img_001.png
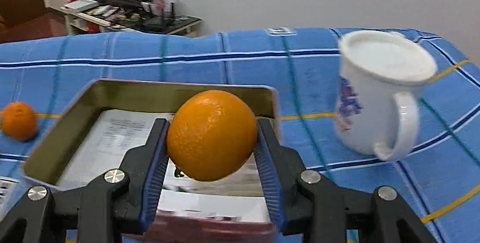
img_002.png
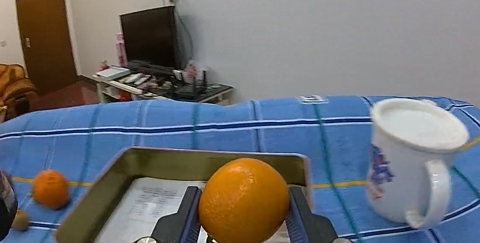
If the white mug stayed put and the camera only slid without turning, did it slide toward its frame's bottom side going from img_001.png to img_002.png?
no
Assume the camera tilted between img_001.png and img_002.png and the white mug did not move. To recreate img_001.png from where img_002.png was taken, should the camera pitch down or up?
down
